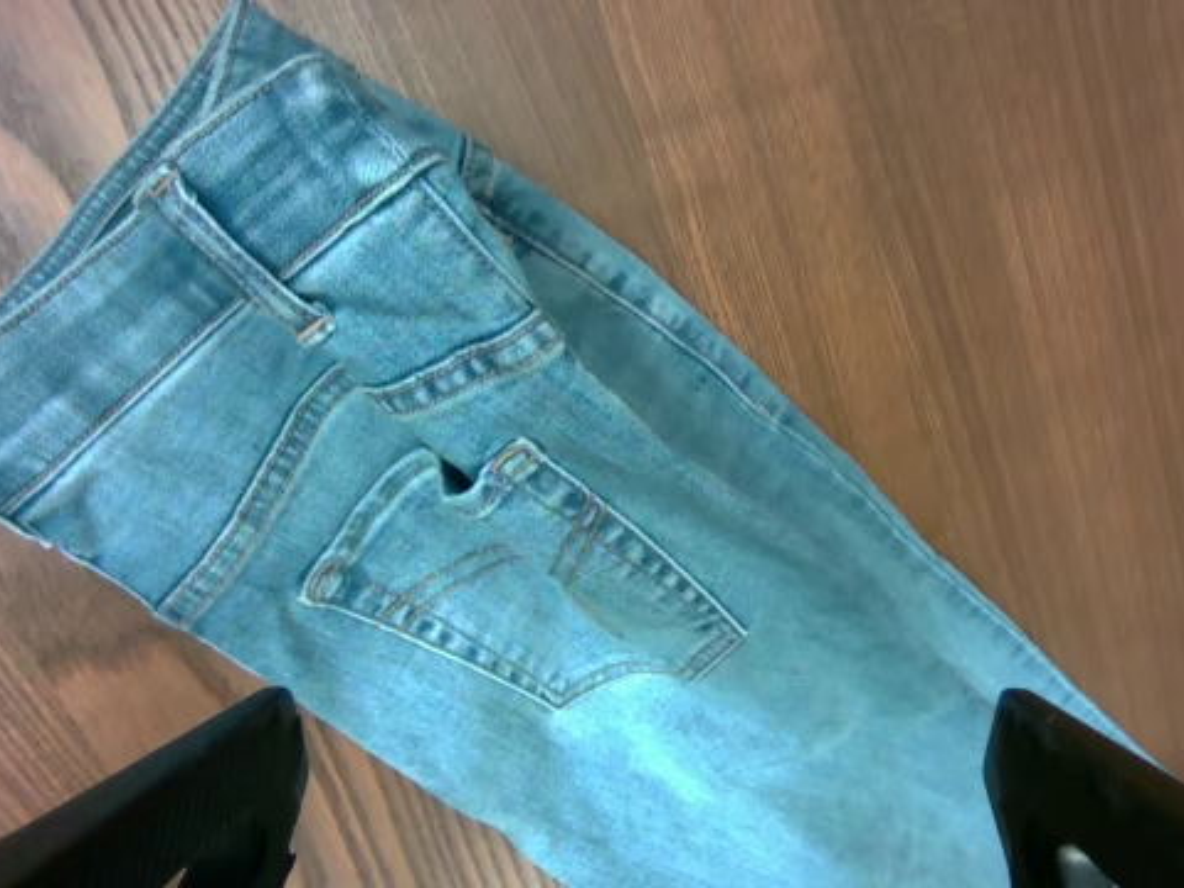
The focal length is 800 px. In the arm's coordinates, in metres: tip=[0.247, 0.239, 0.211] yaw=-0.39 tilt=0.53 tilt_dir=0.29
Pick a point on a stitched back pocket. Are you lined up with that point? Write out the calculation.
Stitched back pocket: at (499, 568)
Going straight down, the gripper lands at: (404, 467)
Error right in the image ≈ 0.034 m
Error up in the image ≈ -0.041 m
Image right, in the arm's axes = (cos(yaw), sin(yaw)) = (cos(-0.39), sin(-0.39)) = (0.925, -0.380)
Image up, in the arm's axes = (-sin(yaw), cos(yaw)) = (0.380, 0.925)
Move = error right * image right + error up * image up = 0.034 * (0.925, -0.380) + (-0.041) * (0.380, 0.925) = (0.016, -0.051) m
New position = tip + move = (0.247, 0.239) + (0.016, -0.051) = (0.263, 0.188) m
Length of the move = sqrt(0.016^2 + (-0.051)^2) = 0.053 m
Lined up (within 0.02 m)? 0.053 >= 0.02, so no
